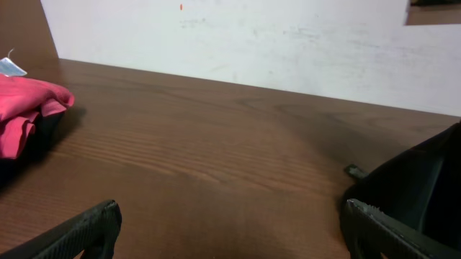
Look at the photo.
- The small pale tag — left of the gripper or not?
(1) Yes
(2) No
- 1
- Camera-to-small pale tag range?
(1) 34.6 centimetres
(2) 48.8 centimetres
- 1
